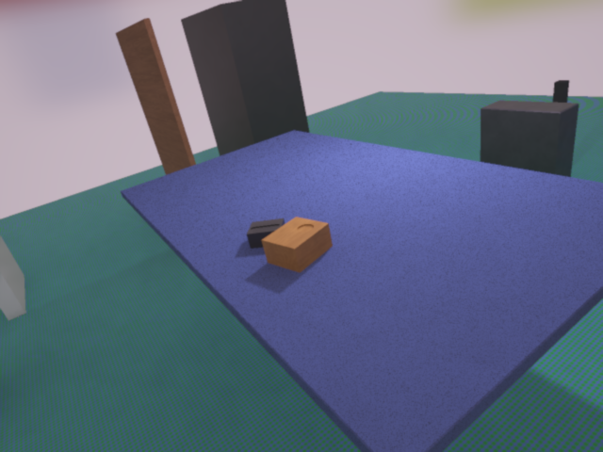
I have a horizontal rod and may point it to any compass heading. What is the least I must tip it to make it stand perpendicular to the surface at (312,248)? 0 degrees
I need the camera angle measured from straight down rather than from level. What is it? 64 degrees
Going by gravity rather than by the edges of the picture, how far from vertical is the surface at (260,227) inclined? 90 degrees
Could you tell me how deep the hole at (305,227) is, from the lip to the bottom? 0.4 centimeters
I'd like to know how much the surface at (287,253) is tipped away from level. 90 degrees
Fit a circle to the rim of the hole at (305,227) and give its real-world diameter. 3.9 centimeters
